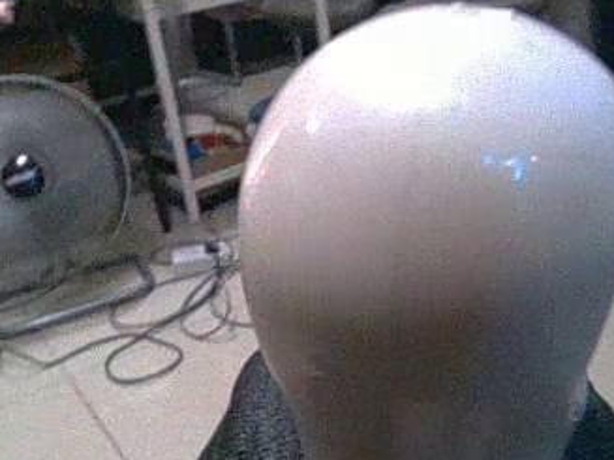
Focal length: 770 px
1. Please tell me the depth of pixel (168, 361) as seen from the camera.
4.6 ft
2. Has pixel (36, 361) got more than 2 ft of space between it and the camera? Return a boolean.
true
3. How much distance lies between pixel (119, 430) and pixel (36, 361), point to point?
1.0 ft
